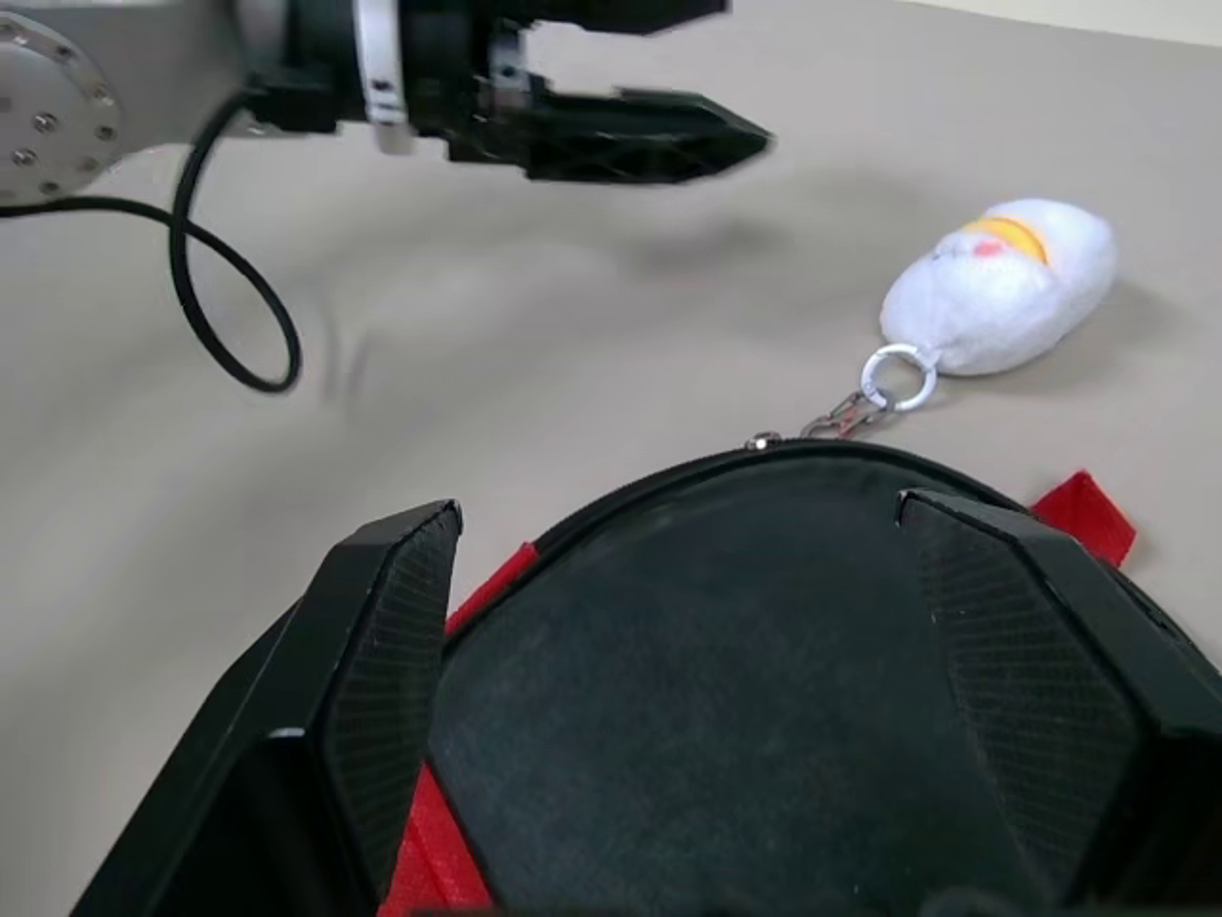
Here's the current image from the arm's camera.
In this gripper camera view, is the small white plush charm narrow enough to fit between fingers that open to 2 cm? No
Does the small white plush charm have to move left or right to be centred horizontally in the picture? Left
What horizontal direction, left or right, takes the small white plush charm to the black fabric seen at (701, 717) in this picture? Left
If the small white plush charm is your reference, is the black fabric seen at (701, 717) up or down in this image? Down
